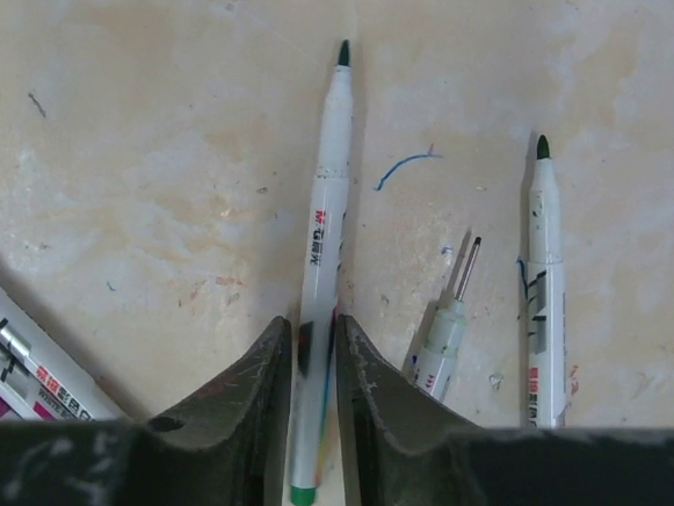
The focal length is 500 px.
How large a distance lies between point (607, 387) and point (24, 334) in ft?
0.578

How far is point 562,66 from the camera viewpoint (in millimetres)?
142

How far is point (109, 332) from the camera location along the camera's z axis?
5.87 inches

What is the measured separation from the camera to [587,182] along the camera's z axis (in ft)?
0.485

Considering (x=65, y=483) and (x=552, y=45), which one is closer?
(x=65, y=483)

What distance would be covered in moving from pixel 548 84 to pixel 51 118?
0.140 m

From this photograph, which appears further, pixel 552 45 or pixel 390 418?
pixel 552 45

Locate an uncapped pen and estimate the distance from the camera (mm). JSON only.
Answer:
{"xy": [321, 255], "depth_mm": 141}

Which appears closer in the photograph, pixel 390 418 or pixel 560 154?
pixel 390 418

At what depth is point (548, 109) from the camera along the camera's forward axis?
0.144 m

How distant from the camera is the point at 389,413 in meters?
0.079

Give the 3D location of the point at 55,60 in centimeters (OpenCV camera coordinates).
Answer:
(-7.8, -5.3, 13.6)

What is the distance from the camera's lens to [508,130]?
0.145m

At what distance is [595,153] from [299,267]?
92 mm

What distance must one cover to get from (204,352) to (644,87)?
5.91 inches

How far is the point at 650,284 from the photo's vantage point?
15.3 cm

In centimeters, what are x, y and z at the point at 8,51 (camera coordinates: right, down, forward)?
(-9.0, -5.5, 13.5)

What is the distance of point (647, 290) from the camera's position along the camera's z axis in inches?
6.04
